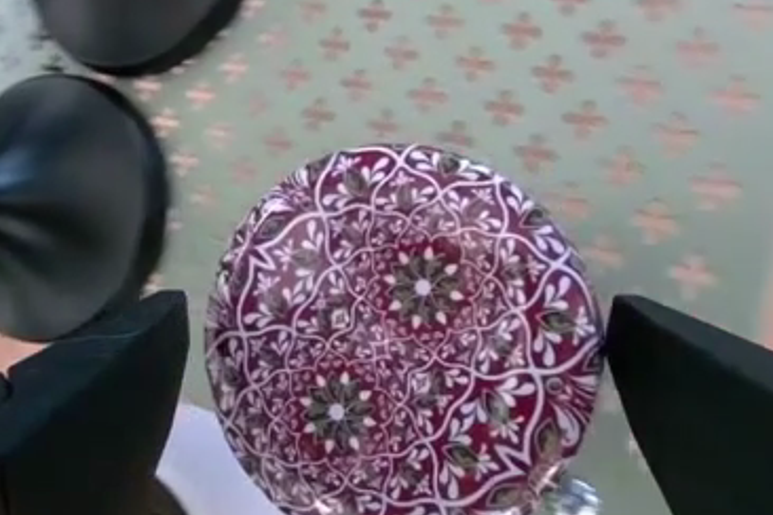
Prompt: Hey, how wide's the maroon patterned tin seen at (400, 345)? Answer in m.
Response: 0.06m.

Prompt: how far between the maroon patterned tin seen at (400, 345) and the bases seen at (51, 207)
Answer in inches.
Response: 3in.

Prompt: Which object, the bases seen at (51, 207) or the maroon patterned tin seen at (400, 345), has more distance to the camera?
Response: The bases.

